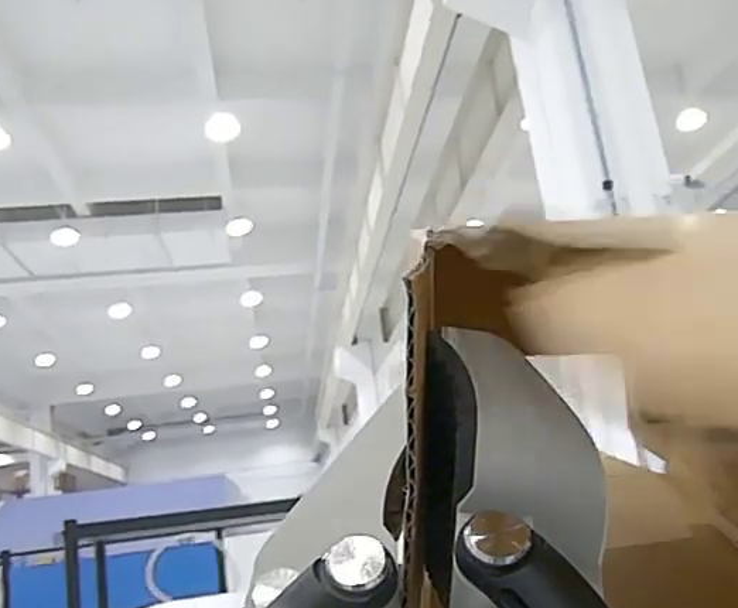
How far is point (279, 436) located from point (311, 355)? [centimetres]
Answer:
Roughly 92.3 centimetres.
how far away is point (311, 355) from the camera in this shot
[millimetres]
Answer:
Roughly 7232 millimetres.
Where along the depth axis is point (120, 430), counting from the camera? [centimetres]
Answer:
Roughly 734.9 centimetres.
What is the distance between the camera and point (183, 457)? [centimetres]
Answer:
Roughly 722.8 centimetres.
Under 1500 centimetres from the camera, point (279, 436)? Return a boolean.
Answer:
True
